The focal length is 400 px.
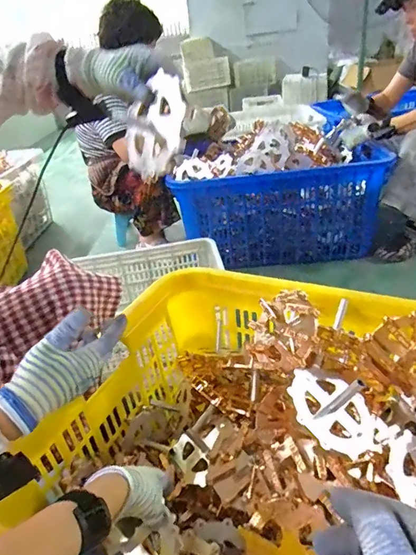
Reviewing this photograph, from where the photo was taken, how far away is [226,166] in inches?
56.98

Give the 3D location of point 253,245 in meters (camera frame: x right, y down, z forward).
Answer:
(0.173, -0.123, 1.520)

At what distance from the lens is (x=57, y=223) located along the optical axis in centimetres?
259.7

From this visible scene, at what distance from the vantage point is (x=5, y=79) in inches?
23.77

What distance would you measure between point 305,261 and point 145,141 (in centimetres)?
110.0

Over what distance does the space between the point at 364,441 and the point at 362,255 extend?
107.1 centimetres

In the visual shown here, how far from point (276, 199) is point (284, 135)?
216 millimetres

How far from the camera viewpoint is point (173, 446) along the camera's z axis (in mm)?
737

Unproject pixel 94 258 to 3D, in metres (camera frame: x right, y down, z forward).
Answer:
(-0.347, -0.057, 1.208)

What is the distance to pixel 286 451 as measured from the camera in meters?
0.583

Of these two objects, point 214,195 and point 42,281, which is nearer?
point 42,281

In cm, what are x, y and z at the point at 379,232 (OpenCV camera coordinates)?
(63.1, -16.4, 145.8)

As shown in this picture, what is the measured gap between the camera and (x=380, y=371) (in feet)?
2.194

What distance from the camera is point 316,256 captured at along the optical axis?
152.2 centimetres

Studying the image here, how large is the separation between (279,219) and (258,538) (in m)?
1.093

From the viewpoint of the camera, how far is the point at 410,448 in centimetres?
55.3

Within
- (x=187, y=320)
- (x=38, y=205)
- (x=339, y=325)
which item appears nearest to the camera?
(x=339, y=325)

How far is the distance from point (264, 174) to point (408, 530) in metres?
1.233

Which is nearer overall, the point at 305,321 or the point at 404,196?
the point at 305,321

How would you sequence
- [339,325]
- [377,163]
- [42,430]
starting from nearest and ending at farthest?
[42,430], [339,325], [377,163]

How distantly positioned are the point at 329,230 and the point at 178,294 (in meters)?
0.850

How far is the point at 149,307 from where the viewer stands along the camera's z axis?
0.772 metres

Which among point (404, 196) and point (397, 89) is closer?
point (404, 196)
